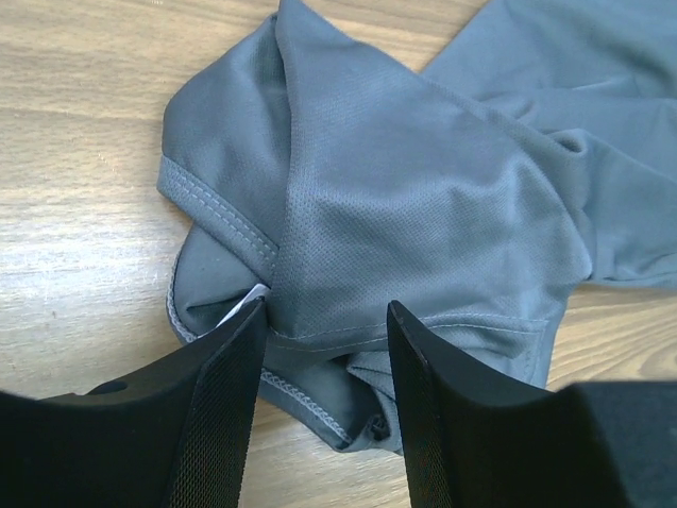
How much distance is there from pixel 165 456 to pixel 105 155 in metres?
0.128

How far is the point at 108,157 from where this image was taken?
6.14 inches

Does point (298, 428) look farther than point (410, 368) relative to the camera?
Yes

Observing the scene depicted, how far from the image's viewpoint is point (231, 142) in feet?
0.457

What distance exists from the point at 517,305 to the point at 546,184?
54 mm

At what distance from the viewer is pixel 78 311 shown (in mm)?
147

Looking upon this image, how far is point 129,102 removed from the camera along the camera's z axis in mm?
161

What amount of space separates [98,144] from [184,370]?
4.38 inches

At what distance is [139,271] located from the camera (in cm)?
15.6

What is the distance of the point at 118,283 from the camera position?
15.3 centimetres

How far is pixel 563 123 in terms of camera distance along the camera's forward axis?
22.0cm

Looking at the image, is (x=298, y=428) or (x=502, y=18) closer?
(x=298, y=428)

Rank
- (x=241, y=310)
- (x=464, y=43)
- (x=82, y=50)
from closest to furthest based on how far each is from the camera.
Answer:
(x=241, y=310), (x=82, y=50), (x=464, y=43)

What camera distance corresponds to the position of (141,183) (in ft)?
0.522

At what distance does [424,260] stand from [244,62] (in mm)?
100

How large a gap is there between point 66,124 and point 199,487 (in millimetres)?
138

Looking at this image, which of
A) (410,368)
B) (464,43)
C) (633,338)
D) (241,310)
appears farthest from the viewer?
(633,338)

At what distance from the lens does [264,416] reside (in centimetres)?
16.6

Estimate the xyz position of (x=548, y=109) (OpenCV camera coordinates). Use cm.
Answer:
(11.1, -7.6, 21.7)

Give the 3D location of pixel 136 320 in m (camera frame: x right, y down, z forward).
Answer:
(-0.075, 0.025, 0.153)

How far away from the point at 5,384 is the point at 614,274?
275mm

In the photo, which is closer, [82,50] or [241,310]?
[241,310]

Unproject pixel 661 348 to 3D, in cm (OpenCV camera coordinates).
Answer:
(20.3, 5.9, 25.6)
